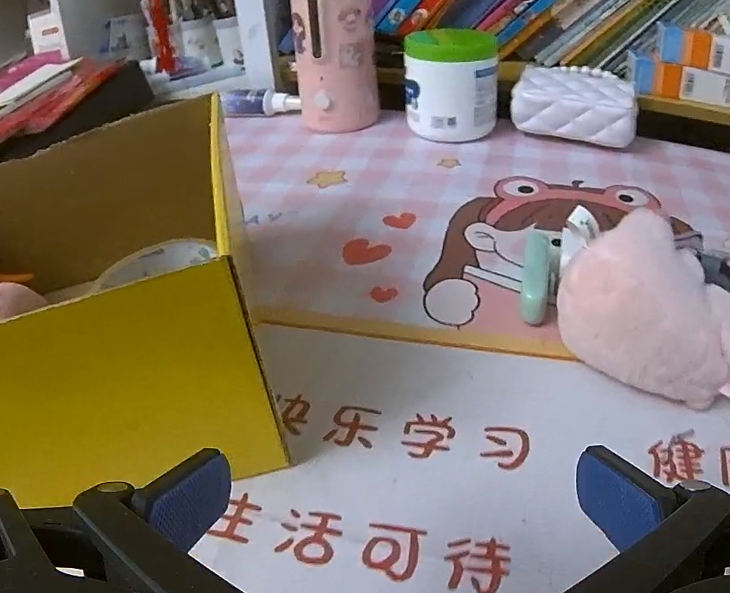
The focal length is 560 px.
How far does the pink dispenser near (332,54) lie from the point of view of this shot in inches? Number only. 20.4
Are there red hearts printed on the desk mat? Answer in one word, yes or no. Yes
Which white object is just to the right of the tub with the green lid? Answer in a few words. The white quilted case
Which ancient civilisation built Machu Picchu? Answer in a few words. The Inca
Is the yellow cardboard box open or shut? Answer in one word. Open
